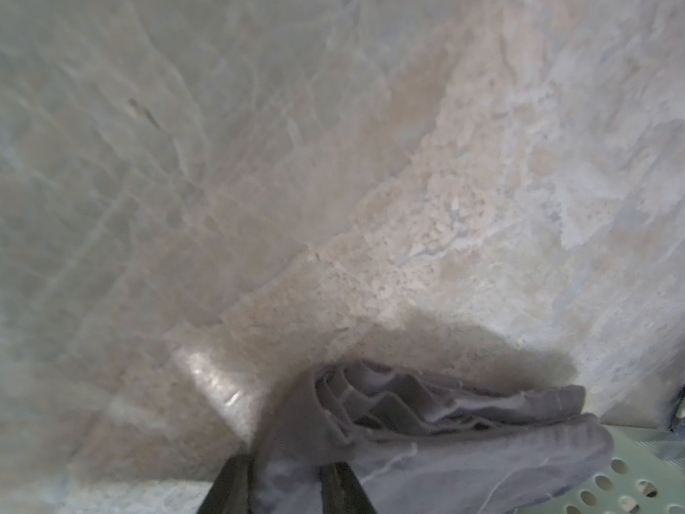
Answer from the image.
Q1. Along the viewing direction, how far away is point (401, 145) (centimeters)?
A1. 7.1 cm.

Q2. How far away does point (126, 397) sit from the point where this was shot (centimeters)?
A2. 6.0 cm.

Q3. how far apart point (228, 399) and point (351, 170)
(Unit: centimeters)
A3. 5.6 cm.

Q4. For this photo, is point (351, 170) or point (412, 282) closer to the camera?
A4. Point (351, 170).

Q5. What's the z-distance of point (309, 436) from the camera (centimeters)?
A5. 8.0 cm.

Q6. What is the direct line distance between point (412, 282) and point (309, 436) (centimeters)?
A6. 4.6 cm.

